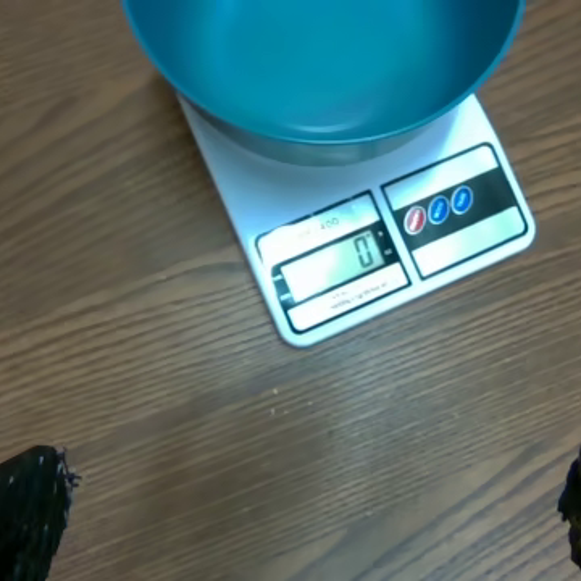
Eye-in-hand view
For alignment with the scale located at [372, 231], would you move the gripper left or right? right
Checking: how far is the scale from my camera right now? 27.8 centimetres
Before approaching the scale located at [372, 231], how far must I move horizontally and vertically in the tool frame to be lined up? 2.5 centimetres right, 2.1 centimetres down
